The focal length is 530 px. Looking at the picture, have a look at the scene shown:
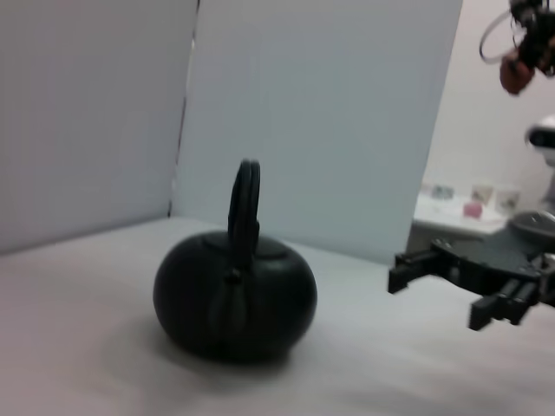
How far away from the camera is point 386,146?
0.788m

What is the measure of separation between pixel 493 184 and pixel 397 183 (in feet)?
4.180

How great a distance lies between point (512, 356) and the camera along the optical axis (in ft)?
1.700

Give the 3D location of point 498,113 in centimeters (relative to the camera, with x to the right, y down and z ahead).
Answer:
(81.6, -34.7, 191.9)

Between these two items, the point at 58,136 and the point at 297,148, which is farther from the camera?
the point at 297,148

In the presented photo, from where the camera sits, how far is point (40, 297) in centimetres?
47.6

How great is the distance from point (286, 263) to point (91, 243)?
356 mm

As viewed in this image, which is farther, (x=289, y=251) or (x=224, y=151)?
(x=224, y=151)

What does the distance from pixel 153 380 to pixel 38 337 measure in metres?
0.103

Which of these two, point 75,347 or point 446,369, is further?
point 446,369

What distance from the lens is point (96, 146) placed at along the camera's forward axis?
2.228ft

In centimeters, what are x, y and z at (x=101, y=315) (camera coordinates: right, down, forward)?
(-14.8, 9.1, 46.1)

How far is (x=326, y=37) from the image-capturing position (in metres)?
0.795

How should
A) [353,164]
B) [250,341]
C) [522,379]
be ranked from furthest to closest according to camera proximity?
[353,164] → [522,379] → [250,341]

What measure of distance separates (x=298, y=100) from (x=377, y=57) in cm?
13.2

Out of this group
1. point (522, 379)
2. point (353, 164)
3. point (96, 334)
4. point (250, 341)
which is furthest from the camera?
point (353, 164)

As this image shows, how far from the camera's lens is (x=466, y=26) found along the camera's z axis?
1.939 m

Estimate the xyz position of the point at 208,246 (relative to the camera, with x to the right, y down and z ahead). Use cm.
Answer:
(-4.9, 2.8, 40.9)

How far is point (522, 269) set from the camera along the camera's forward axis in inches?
14.69

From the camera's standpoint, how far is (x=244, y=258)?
1.252 feet

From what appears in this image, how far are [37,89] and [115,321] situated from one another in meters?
0.275

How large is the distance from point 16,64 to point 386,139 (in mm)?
496

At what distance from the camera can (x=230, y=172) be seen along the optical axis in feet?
2.847
